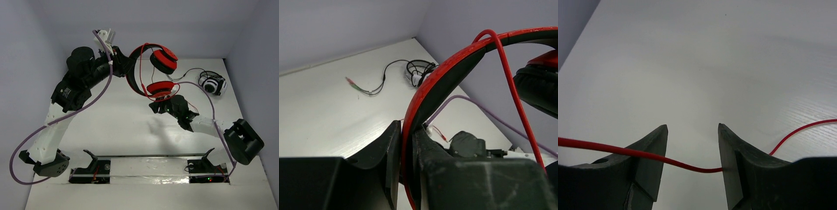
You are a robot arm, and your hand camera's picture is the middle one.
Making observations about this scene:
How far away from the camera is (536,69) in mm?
129

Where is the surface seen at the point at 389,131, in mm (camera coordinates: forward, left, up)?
(115, 18, -16)

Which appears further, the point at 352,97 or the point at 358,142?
the point at 352,97

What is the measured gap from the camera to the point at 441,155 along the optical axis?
81 mm

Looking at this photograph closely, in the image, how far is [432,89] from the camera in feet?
0.373

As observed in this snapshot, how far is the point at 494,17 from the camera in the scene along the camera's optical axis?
70.6 centimetres

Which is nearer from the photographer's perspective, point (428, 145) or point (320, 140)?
point (428, 145)

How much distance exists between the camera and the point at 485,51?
114mm

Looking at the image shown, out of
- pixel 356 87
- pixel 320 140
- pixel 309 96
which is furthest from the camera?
pixel 356 87

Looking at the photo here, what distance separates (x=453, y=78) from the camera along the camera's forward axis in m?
0.116

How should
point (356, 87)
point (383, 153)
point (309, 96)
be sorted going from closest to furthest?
1. point (383, 153)
2. point (309, 96)
3. point (356, 87)

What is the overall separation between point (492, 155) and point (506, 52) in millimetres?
458

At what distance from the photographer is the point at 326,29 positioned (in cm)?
62.8

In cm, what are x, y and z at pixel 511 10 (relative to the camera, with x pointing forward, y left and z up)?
(65.7, -31.8, 32.3)

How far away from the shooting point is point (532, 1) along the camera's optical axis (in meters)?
0.606

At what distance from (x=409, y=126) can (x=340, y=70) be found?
2.267ft

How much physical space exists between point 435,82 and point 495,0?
72.0cm

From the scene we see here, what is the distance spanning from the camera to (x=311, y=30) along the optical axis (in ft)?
1.952

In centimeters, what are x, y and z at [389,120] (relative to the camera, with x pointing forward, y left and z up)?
(69.0, 10.4, -5.5)

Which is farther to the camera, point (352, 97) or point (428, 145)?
point (352, 97)

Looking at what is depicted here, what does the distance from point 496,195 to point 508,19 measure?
0.777 metres

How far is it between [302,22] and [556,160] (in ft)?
2.383

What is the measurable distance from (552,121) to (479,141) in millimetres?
495
